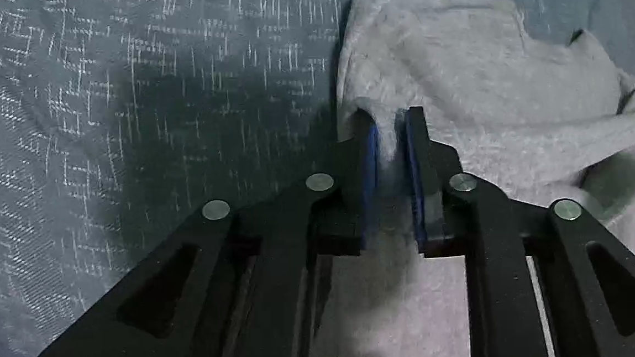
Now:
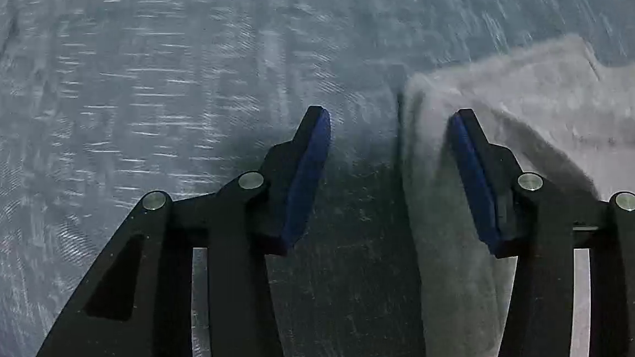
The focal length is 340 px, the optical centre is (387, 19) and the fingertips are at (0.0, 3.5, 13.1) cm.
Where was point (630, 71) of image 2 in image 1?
[554, 50]
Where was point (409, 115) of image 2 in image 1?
[351, 20]
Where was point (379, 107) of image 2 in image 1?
[324, 10]
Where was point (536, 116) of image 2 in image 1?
[461, 59]
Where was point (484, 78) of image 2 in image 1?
[422, 9]
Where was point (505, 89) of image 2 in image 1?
[439, 25]
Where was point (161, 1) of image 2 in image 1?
out of view
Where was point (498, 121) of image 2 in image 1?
[428, 50]
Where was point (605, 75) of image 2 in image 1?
[529, 45]
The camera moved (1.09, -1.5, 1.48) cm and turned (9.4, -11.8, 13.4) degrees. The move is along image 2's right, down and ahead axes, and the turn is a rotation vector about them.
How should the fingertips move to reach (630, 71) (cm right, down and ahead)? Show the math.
Match in image 1: (554, 50)
Lens distortion: too large to triangulate
Estimated depth ≈ 23.1 cm
Right of the camera ≈ 20.6 cm
Down from the camera ≈ 4.4 cm
From the fingertips = (right, down, depth) - fingertips = (20.6, 4.4, 23.1) - (0.0, 3.5, 13.1) = (20.6, 0.9, 10.0) cm
If I closed now, would that point be between the fingertips? no
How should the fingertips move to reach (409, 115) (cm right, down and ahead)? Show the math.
Match in image 1: (351, 20)
Lens distortion: small
With the camera's turn undone = (351, 20) rotated by (-9.4, 11.8, -13.4) degrees = (429, 76)
Disparity in y = 76 - 115 = -39 px
Pixels from centre = 76 - 19 = 57 px
Depth = (focal length · move down - pixels from centre · move ahead) / disparity = (340 · (-1.5) - 57 · 1.48) / (-39) = (-510 - 84.36) / (-39) = -594.36 / (-39) = 15.2 cm
Right of the camera = (x - centre x) · depth / focal length = (409 - 387) · 15.2 / 340 = 1.0 cm
Down from the camera = (y - centre y) · depth / focal length = (115 - 19) · 15.2 / 340 = 4.3 cm
From the fingertips = (right, down, depth) - fingertips = (1.0, 4.3, 15.2) - (0.0, 3.5, 13.1) = (1.0, 0.8, 2.1) cm
If I closed now, would that point be between the fingertips? no
